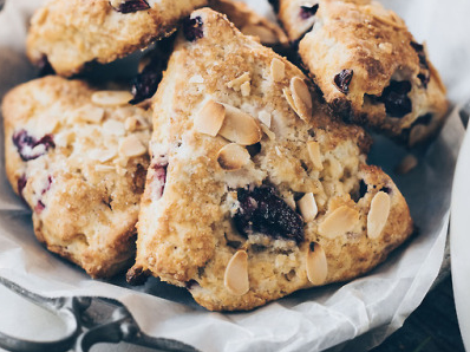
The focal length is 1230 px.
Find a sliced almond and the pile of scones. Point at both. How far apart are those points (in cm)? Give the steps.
Sliced almond: at (378, 214), depth: about 41.1 cm
Pile of scones: at (215, 123), depth: about 39.9 cm
Offset across the image: about 6.2 cm
Depth offset = 41.1 - 39.9 = 1.2 cm
Distance = sqrt(offset across the image^2 + depth offset^2) = sqrt(6.2^2 + 1.2^2) = 6.3 cm
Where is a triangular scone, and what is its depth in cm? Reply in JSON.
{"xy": [255, 178], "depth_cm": 40.2}
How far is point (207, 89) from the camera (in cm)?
40.8
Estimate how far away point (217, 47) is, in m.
0.416
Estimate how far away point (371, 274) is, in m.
0.416
